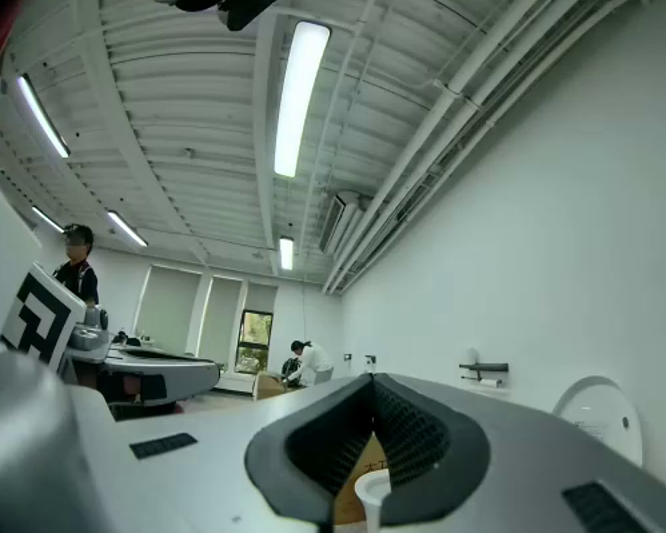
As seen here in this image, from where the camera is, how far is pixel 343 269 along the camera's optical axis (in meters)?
3.86

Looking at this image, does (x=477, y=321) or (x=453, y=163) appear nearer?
(x=477, y=321)

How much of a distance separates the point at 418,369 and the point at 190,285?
5527 mm

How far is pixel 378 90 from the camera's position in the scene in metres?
1.39

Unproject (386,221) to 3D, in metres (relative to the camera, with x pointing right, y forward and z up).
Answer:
(0.673, 2.491, 0.589)

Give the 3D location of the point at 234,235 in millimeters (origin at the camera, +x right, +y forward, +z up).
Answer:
(-1930, 3845, 592)

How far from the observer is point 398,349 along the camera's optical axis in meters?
2.15

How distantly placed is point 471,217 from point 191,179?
3.47m

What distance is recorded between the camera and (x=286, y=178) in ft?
8.15

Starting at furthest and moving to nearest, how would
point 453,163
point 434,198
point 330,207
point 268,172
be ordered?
point 330,207, point 268,172, point 434,198, point 453,163

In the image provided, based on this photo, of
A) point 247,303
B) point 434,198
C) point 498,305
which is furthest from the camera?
point 247,303

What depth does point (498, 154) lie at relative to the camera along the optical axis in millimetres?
1103

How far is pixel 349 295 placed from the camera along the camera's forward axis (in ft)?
15.30

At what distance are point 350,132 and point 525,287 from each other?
6.605ft

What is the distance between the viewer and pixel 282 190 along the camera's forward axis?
2.69m

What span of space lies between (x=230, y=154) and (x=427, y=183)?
229.4cm

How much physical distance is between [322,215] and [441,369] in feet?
8.41

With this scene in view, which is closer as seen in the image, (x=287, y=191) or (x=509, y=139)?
(x=509, y=139)

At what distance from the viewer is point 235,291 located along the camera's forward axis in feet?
16.70

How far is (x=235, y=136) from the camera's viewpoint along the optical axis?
1988 millimetres

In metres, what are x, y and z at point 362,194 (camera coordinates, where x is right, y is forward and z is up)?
(0.369, 2.570, 0.957)

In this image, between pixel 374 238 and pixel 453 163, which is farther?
pixel 374 238

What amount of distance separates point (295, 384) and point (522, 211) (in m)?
4.24
